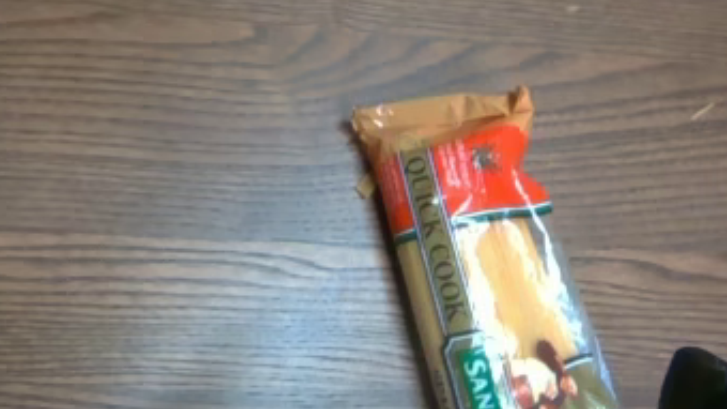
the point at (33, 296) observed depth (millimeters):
319
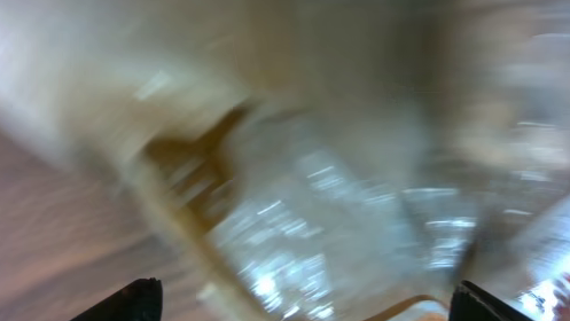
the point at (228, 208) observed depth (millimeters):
127
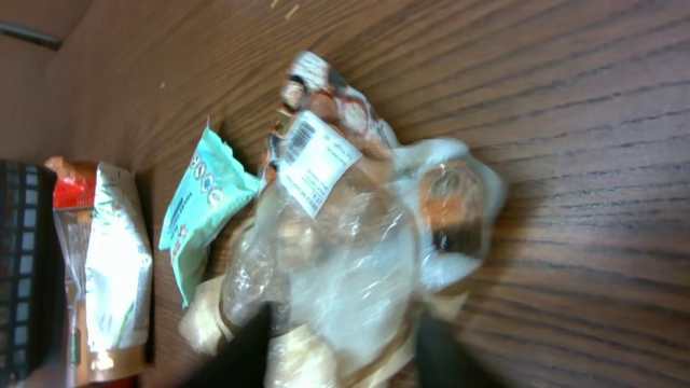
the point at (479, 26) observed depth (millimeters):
158
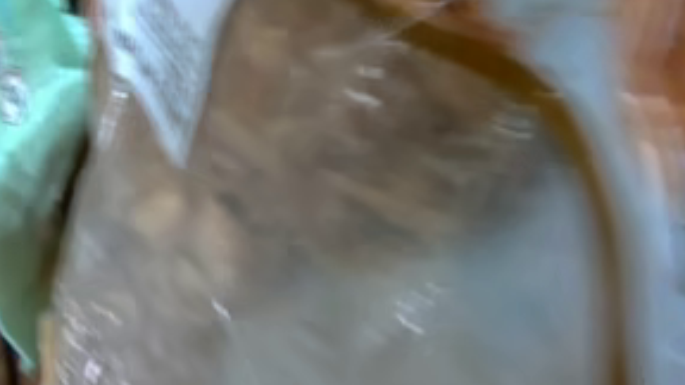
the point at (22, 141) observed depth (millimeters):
183
